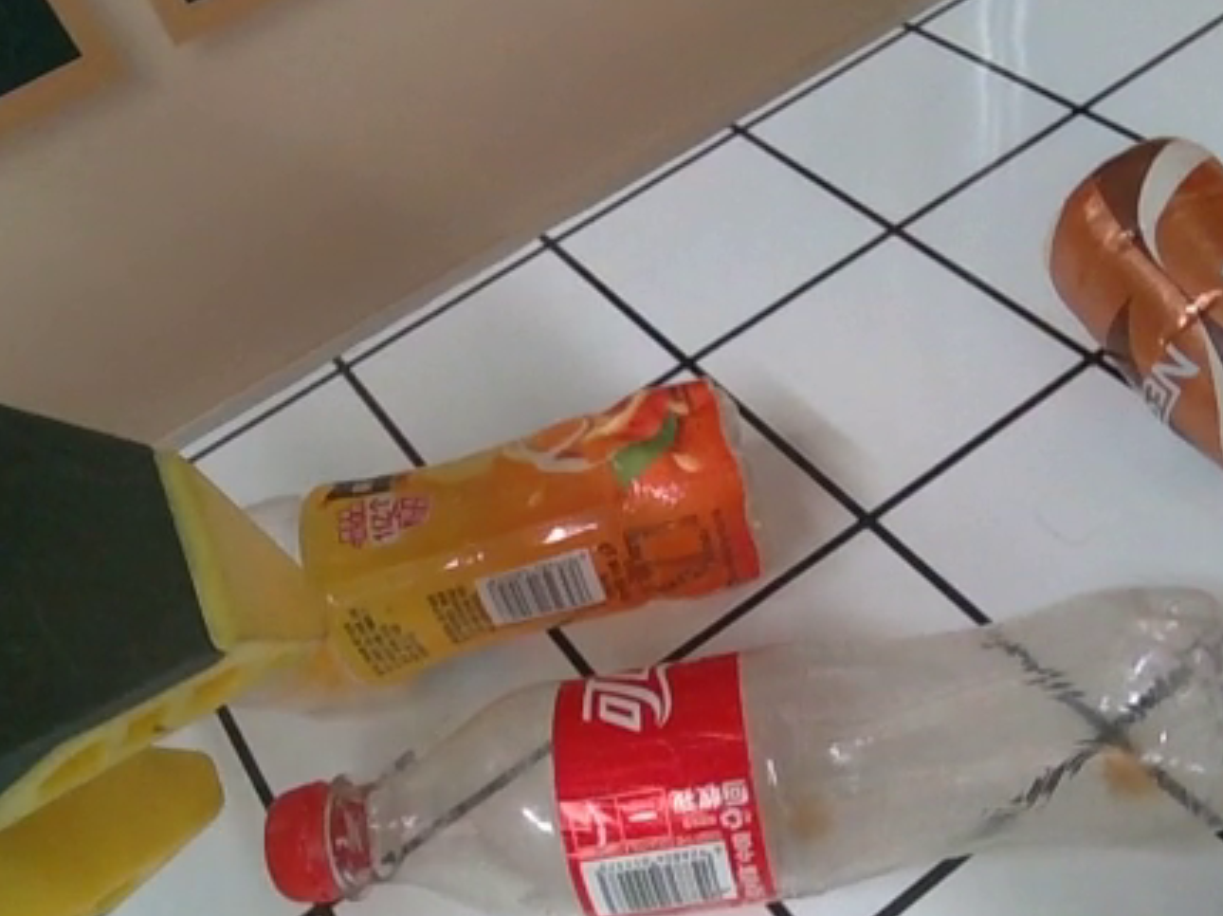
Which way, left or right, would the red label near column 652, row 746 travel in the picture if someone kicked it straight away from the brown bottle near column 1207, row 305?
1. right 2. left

2. left

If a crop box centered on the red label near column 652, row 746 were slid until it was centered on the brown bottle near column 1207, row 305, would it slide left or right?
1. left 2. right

2. right

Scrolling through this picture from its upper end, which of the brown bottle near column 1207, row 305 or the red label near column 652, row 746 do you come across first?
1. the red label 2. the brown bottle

2. the brown bottle

